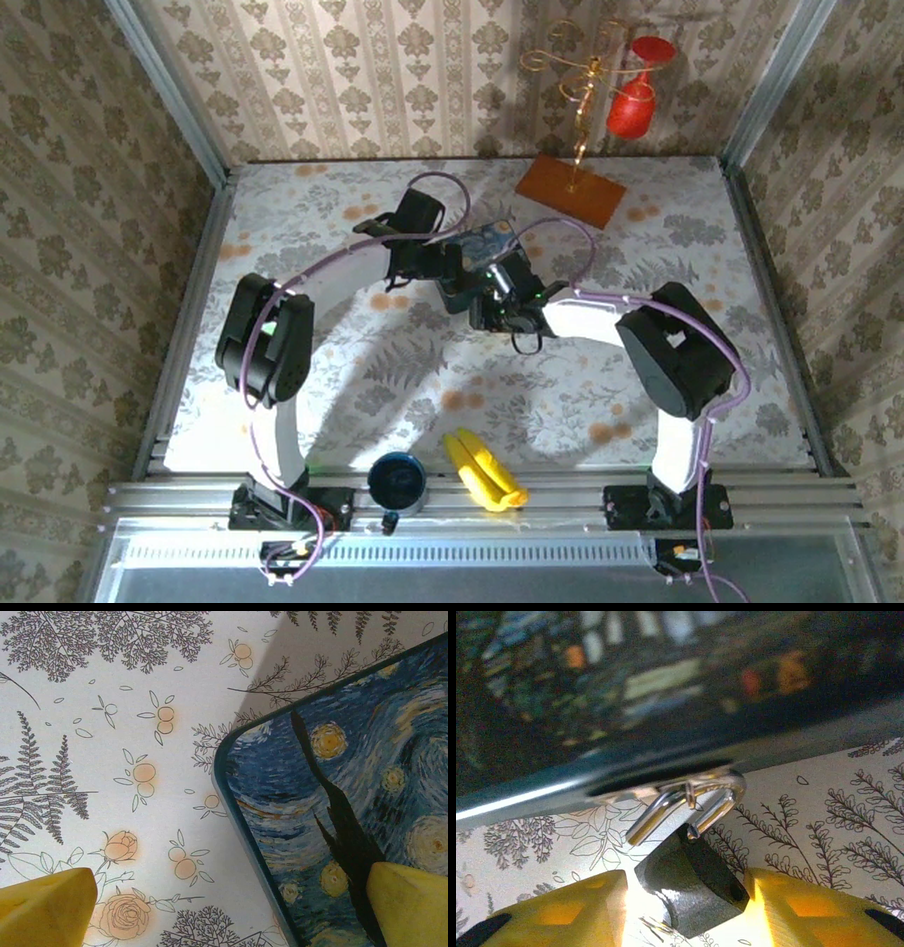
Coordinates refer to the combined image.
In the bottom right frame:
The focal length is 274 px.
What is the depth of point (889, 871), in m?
0.082
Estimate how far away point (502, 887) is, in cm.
13.7
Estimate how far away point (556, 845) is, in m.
0.126
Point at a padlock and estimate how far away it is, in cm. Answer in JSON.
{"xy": [693, 883], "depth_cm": 8.9}
